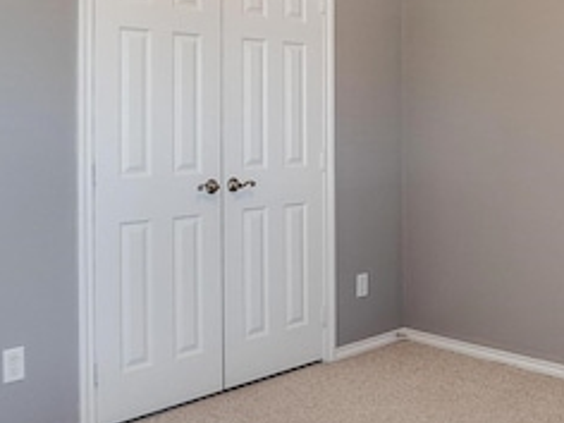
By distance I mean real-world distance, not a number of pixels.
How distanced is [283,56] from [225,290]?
3.75ft

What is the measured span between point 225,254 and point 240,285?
6.7 inches

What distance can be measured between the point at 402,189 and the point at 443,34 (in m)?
0.91

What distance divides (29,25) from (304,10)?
4.52 feet

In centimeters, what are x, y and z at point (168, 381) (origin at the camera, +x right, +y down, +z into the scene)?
(-46, 70, 331)

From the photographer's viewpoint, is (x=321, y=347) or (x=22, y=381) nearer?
(x=22, y=381)

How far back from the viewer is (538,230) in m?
3.57

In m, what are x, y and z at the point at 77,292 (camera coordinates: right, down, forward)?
(-0.76, 0.29, 2.99)

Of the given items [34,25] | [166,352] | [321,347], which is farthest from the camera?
[321,347]

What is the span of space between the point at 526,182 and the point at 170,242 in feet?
5.72

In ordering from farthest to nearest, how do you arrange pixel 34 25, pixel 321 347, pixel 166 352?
pixel 321 347 > pixel 166 352 > pixel 34 25

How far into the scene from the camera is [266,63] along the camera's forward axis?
3.51 metres

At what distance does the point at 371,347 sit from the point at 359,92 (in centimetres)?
138

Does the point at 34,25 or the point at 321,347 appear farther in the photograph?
the point at 321,347

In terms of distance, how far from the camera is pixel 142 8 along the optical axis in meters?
3.05

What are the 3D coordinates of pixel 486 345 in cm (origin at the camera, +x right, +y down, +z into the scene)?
(109, 69, 387)

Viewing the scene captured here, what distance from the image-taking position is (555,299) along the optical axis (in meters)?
3.53

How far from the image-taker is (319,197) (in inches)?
149

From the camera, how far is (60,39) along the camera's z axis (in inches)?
112

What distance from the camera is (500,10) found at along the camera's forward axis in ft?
11.8

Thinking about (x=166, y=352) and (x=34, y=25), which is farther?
(x=166, y=352)

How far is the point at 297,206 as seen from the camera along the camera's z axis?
3723 millimetres

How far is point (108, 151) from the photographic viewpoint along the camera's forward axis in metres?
3.03
